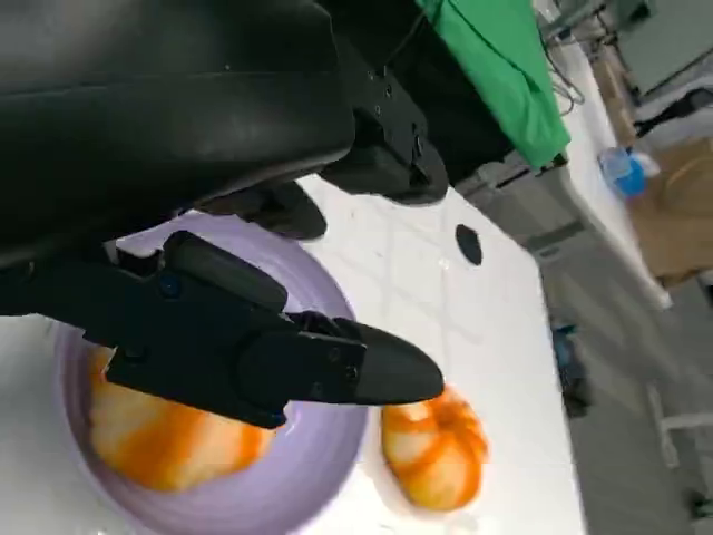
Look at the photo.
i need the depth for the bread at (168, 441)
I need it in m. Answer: Its depth is about 0.20 metres.
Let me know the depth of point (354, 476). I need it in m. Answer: Its depth is about 0.31 metres.
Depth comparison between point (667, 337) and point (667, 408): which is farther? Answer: Point (667, 337) is the more distant one.
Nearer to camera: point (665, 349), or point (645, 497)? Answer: Point (645, 497) is closer.
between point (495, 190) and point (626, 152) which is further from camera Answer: Point (626, 152).
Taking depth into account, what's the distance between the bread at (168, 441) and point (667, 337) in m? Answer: Approximately 4.41 metres.
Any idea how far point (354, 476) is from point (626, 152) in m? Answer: It's about 1.04 metres.
